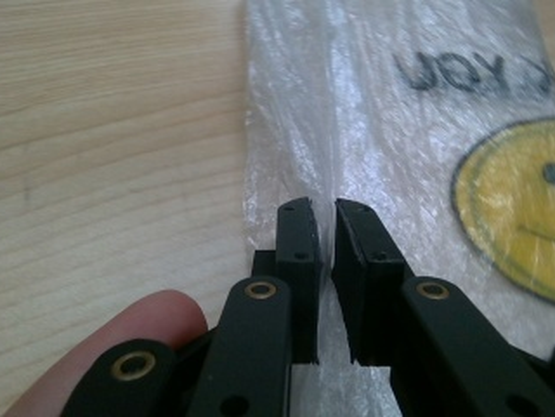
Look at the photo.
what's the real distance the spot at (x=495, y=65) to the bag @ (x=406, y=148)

Approx. 2.6 inches.

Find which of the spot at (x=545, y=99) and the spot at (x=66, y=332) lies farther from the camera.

The spot at (x=545, y=99).

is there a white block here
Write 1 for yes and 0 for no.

0

